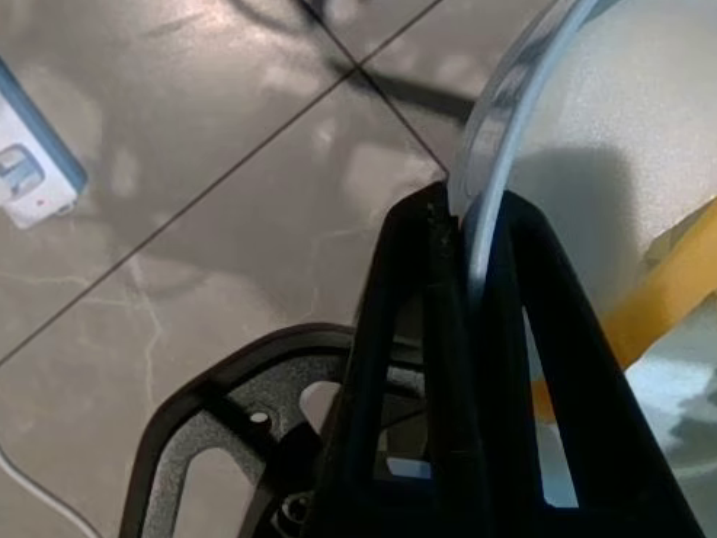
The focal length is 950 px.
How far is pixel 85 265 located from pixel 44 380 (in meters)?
0.118

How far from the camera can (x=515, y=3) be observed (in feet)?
2.284

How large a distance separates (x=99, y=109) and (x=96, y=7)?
7.6 cm

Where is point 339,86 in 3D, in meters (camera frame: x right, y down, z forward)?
(-0.013, -0.138, 0.717)

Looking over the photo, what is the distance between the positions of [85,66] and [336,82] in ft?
0.608

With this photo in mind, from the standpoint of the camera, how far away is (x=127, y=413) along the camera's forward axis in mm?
841

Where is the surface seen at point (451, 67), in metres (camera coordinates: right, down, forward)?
(0.071, -0.152, 0.714)

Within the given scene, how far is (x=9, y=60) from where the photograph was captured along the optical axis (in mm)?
699

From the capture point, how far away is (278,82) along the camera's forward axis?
715 millimetres

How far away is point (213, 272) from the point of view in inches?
30.74

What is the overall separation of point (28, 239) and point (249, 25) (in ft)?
0.814

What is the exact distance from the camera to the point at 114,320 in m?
0.796

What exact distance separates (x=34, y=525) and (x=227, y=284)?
314 millimetres

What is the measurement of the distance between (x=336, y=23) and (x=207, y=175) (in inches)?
6.08

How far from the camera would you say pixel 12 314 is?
2.598 ft

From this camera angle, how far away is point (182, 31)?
0.695m

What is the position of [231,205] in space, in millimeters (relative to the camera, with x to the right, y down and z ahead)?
(-99, -51, 756)

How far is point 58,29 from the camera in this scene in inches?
27.22
